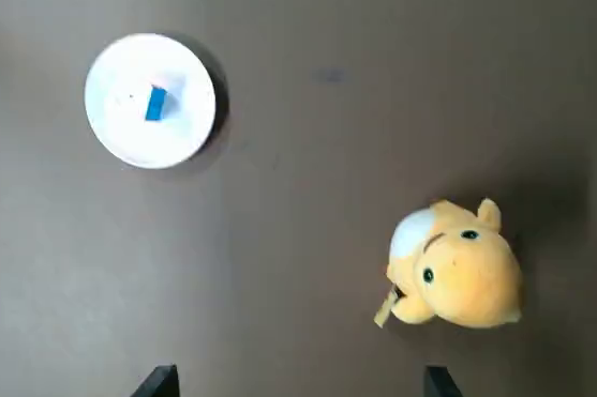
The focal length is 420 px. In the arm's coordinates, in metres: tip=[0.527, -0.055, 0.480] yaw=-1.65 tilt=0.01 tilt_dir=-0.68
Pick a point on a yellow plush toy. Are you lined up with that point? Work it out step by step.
Yellow plush toy: pixel (456, 281)
Spot straight below the gripper: (322, 225)
Offset right in the image ≈ 0.137 m
Offset up in the image ≈ -0.034 m
Image right, in the arm's axes = (cos(yaw), sin(yaw)) = (cos(-1.65), sin(-1.65)) = (-0.079, -0.997)
Image up, in the arm's axes = (-sin(yaw), cos(yaw)) = (0.997, -0.079)
Move = offset right * image right + offset up * image up = 0.137 * (-0.079, -0.997) + (-0.034) * (0.997, -0.079) = (-0.045, -0.134) m
New position = tip + move = (0.527, -0.055) + (-0.045, -0.134) = (0.482, -0.189) m
Length of the move = sqrt((-0.045)^2 + (-0.134)^2) = 0.141 m
Lined up (within 0.02 m)? 0.141 >= 0.02, so no
